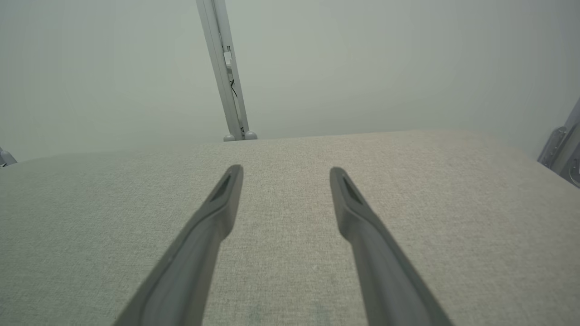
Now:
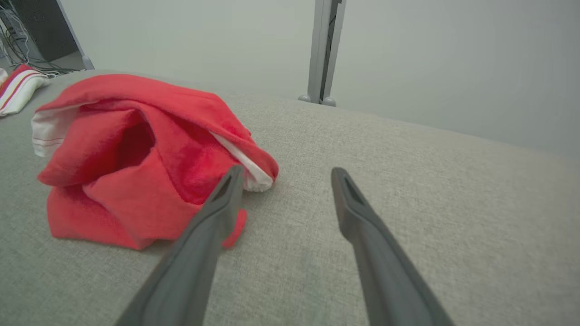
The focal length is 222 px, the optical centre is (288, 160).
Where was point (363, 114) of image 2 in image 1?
[260, 140]
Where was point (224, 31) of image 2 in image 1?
[140, 99]
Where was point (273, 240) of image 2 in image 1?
hidden
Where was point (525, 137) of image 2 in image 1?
[402, 121]
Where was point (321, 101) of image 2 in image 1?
[243, 137]
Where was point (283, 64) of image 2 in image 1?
[201, 114]
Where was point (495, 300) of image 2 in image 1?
[327, 235]
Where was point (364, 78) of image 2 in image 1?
[270, 109]
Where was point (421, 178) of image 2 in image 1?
[291, 175]
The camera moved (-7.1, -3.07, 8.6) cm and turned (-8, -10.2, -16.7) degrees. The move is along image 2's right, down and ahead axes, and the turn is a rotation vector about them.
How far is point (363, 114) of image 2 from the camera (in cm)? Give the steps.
Match in image 1: (260, 140)
Lens distortion: small
Corrected for the turn = (260, 140) rotated by (8, 10.2, 16.7) degrees = (311, 107)
Disparity in x = 311 − 363 = -52 px
Pixels from centre = 311 − 288 = 23 px
Depth = (focal length × move right − pixels from centre × move ahead) / disparity = (222 × (-7.1) − 23 × 8.6) / (-52) = (-1576.2 − 197.8) / (-52) = -1774 / (-52) = 34.1 cm
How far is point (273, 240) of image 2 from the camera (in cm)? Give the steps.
Match in image 1: hidden, so can't triangulate
Depth ≈ 15.6 cm
